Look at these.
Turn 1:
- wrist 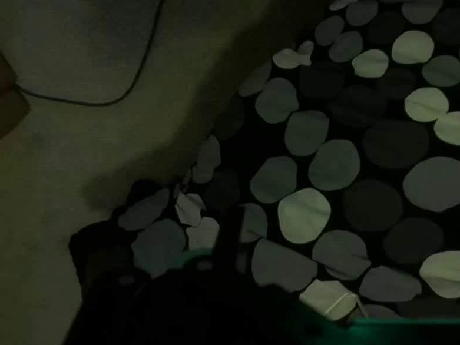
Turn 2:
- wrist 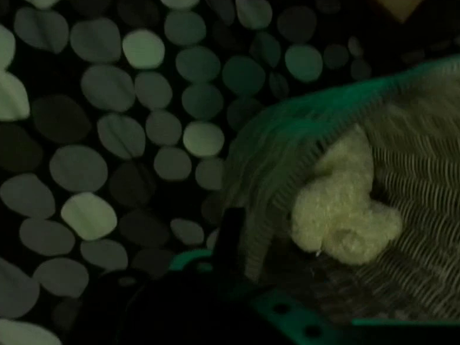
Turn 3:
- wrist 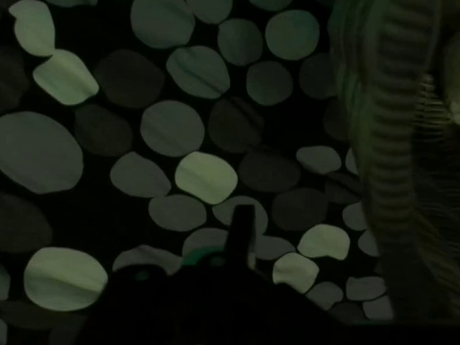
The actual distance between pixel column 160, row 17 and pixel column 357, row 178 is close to 8.7 inches.
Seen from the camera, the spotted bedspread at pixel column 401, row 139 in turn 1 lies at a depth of 21.3 inches.
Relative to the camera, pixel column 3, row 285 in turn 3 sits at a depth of 19.1 inches.
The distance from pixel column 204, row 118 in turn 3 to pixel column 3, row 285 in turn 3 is 11.4 inches.
